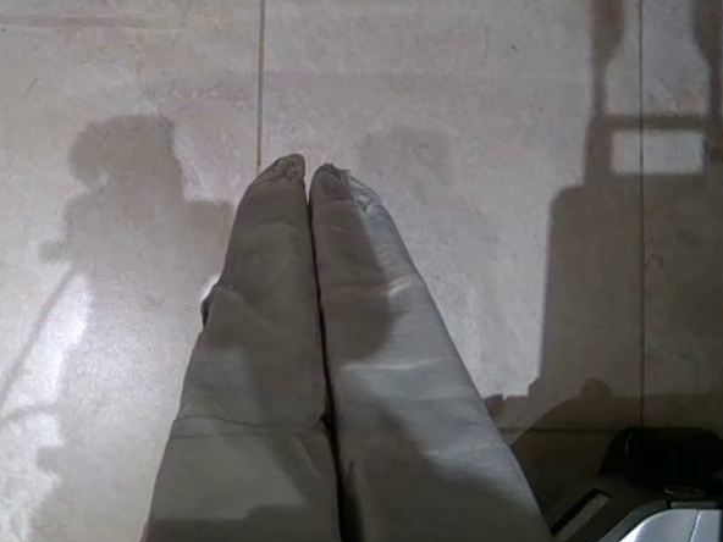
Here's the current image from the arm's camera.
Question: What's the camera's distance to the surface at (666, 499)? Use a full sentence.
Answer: The camera's distance to the surface at (666, 499) comes out to 18.3 in.

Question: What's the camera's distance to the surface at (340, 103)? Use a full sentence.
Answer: The camera's distance to the surface at (340, 103) comes out to 27.2 in.

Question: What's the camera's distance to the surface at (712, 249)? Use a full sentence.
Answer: The camera's distance to the surface at (712, 249) comes out to 29.1 in.

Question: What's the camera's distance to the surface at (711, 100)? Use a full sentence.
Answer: The camera's distance to the surface at (711, 100) comes out to 29.2 in.

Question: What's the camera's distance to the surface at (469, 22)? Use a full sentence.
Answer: The camera's distance to the surface at (469, 22) comes out to 27.9 in.

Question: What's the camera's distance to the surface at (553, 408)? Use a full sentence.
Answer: The camera's distance to the surface at (553, 408) comes out to 28.0 in.

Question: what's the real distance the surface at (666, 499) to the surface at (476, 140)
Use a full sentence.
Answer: The estimated distance from the surface at (476, 140) to the surface at (666, 499) is 13.6 in.

